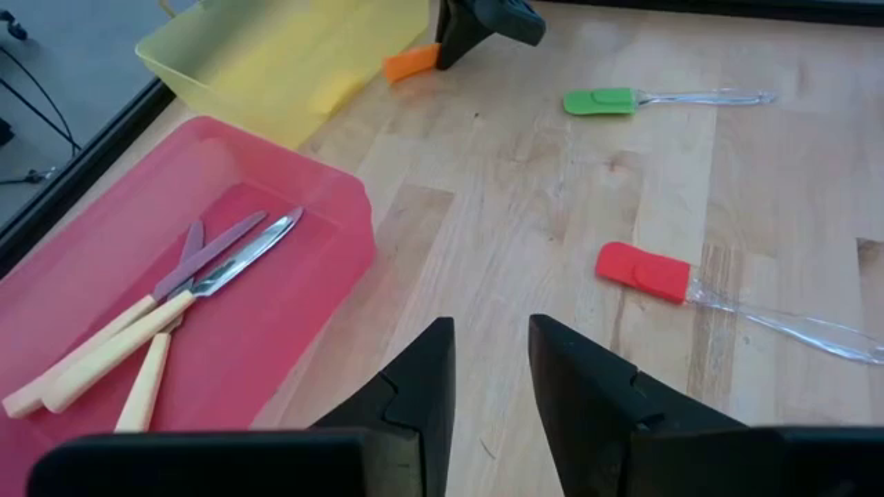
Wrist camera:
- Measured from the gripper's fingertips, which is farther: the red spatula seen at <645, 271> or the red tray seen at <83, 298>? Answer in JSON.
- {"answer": "red tray"}
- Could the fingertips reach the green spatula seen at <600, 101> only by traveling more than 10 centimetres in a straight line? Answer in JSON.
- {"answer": true}
